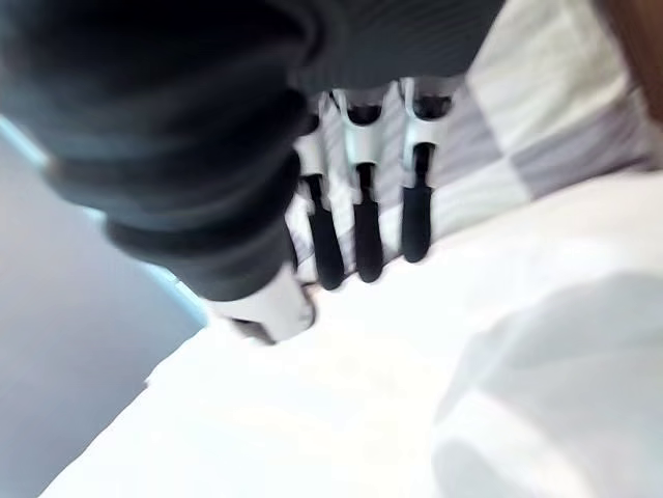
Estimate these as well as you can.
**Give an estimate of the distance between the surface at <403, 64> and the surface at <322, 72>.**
1.9 cm or so.

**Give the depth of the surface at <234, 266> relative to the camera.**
8.7 cm from the camera.

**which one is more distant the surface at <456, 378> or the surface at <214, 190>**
The surface at <456, 378> is farther.

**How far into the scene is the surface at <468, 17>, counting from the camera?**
Depth: 6.4 cm.

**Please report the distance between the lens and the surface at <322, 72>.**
6.7 cm from the camera.

